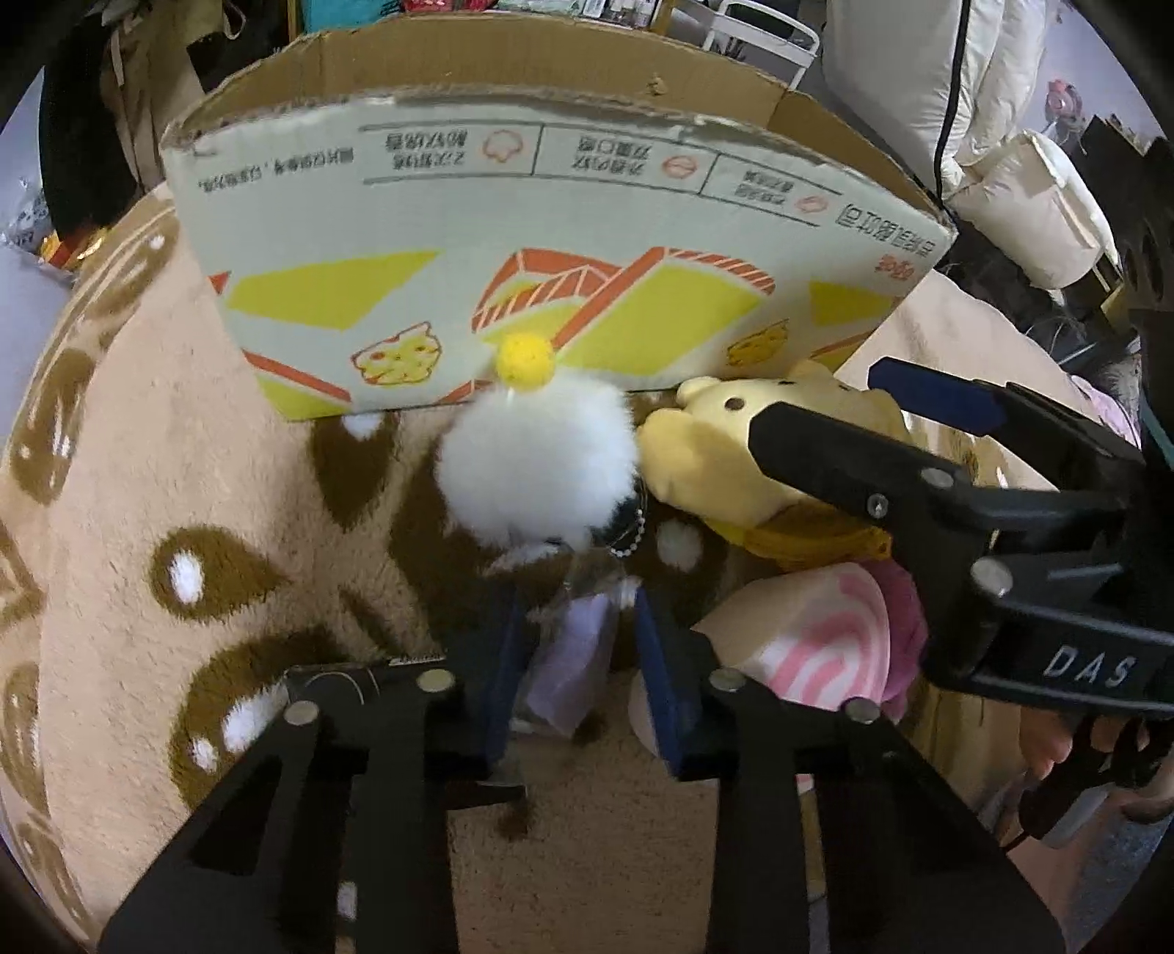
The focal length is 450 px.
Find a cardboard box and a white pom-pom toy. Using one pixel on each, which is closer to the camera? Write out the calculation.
Cardboard box: at (397, 194), depth: about 7.5 cm
White pom-pom toy: at (540, 461), depth: about 11.1 cm
Compare the depths: 7.5 < 11.1
Answer: cardboard box
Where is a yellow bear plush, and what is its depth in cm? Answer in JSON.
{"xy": [698, 465], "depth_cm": 13.4}
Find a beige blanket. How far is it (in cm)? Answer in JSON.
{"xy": [303, 518], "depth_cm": 13.1}
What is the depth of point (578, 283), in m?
0.11
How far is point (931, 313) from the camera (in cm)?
30.1
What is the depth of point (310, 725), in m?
0.06
